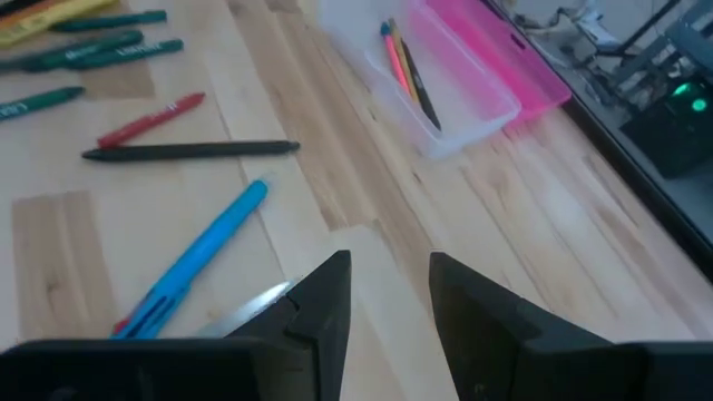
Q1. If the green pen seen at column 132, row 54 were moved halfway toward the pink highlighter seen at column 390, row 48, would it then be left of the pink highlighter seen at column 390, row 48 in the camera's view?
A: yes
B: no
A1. A

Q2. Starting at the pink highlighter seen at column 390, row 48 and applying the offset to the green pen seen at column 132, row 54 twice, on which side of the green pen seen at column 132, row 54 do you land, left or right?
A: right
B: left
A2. B

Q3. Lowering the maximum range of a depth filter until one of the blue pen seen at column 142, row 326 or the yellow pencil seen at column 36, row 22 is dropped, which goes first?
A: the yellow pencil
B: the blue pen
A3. A

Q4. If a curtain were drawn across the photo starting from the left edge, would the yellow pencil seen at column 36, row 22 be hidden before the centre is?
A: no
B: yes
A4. B

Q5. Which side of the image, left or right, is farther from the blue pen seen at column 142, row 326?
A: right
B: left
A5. A

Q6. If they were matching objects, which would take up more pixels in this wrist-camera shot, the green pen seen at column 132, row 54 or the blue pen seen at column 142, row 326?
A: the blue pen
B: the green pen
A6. A

